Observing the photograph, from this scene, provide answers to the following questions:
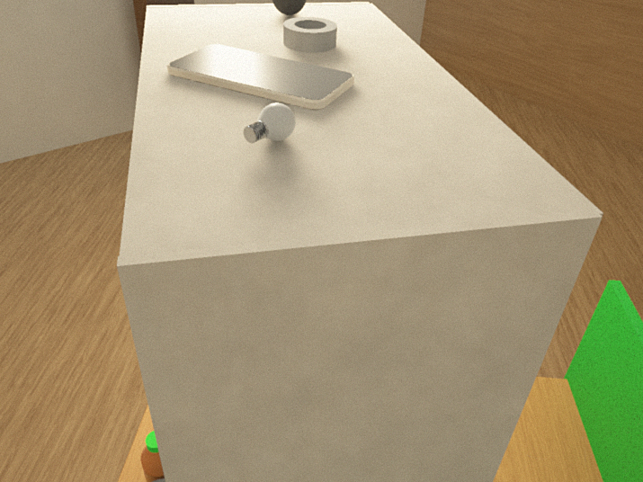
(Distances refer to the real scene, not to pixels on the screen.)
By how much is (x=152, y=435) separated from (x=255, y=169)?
627 millimetres

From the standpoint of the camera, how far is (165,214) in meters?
0.308

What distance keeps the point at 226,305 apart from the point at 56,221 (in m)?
2.614

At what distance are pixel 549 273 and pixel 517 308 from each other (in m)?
0.031

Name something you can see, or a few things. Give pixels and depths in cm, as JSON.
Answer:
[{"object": "phone", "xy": [263, 75], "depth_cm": 45.8}, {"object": "bulb", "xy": [272, 124], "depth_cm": 36.5}]

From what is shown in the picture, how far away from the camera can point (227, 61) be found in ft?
1.580

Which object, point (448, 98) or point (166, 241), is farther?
point (448, 98)

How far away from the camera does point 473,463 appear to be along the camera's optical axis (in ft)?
1.533

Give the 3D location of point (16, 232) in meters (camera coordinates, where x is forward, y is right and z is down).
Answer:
(2.539, -1.398, -0.040)

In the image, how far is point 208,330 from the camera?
12.18 inches

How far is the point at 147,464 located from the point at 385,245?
696mm

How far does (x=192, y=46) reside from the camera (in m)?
0.535

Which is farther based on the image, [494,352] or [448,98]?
[448,98]

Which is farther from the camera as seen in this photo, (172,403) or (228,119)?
(228,119)

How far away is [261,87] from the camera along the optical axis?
43.8cm

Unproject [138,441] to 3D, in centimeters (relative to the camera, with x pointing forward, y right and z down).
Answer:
(97.9, -32.2, 35.2)

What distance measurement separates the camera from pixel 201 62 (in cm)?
47.7

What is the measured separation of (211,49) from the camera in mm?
504
